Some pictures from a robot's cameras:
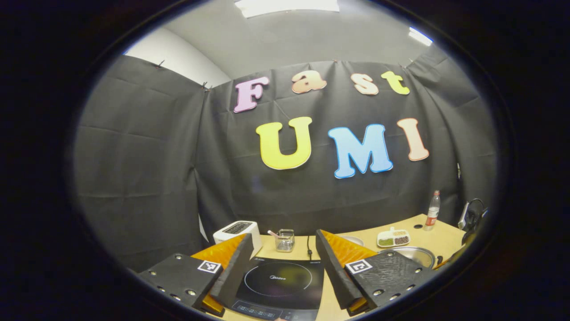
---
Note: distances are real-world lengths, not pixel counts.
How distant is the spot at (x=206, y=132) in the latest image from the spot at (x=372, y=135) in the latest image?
45.8 inches.
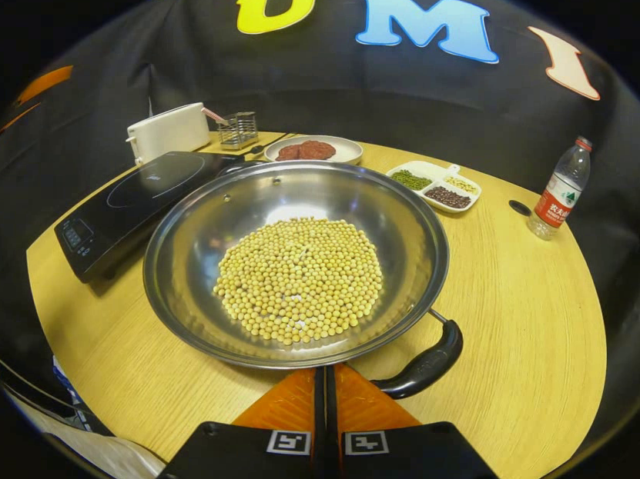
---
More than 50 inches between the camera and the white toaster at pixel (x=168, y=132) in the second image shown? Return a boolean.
False
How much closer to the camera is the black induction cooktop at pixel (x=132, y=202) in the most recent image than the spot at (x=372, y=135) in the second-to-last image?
17.5 inches.
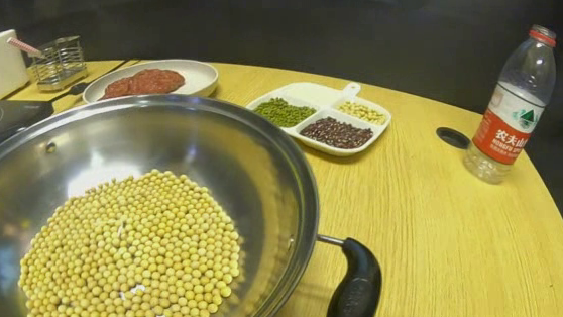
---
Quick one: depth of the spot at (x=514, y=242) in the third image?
10.0 inches.
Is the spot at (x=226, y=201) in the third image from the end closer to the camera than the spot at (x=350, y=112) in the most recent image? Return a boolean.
False
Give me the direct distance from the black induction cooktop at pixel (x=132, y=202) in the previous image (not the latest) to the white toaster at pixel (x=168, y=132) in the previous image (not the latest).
13.1 inches.
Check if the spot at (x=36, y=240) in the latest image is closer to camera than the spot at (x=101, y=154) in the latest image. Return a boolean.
True
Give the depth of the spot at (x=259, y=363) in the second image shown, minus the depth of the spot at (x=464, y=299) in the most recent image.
-3.4 inches.
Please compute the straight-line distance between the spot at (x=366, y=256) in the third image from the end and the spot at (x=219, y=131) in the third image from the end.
43.1 inches.
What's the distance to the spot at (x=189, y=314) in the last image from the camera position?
6.6 inches.
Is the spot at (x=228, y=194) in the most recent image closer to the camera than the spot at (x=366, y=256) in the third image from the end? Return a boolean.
False
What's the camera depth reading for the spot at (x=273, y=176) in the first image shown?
32.7 inches.
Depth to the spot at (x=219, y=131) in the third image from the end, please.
37.6 inches.
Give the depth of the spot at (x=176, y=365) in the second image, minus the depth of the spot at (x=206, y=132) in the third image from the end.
-30.9 inches.
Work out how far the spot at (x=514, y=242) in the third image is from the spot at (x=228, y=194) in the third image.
11.1 inches.
